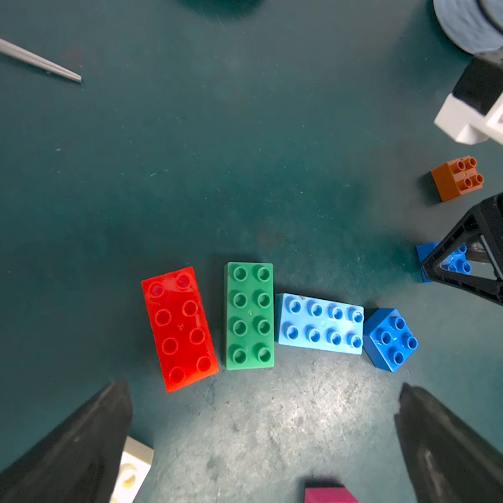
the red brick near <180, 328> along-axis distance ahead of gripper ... 67 millimeters
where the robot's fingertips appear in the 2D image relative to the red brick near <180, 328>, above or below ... below
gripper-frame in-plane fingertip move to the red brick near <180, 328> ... left: 51 millimeters and down: 30 millimeters
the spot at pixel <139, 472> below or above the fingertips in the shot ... below
